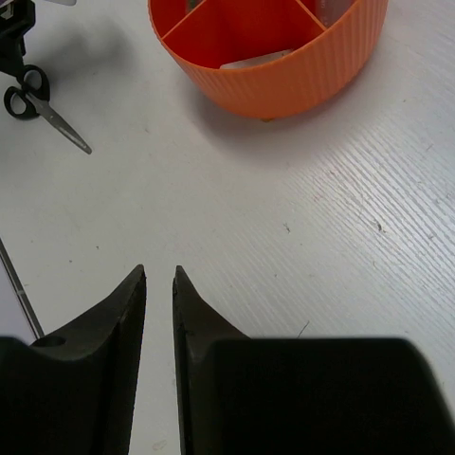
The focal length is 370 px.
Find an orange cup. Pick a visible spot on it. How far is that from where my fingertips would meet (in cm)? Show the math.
Where the fingertips would meet: at (158, 274), depth ≈ 14.9 cm
Orange cup: at (222, 32), depth ≈ 24.8 cm
Ahead = object depth - fingertip depth = 24.8 - 14.9 = 9.9 cm
Right of the fingertips ≈ 3.8 cm
Down from the fingertips ≈ -15.2 cm
Straight-line distance = sqrt(ahead^2 + right^2 + down^2) = sqrt(9.9^2 + 3.8^2 + (-15.2)^2) = 18.5 cm
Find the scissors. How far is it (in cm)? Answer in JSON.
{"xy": [34, 92], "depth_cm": 42.1}
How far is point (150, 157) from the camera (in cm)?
34.3
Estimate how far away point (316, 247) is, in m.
0.266
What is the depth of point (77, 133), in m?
0.389
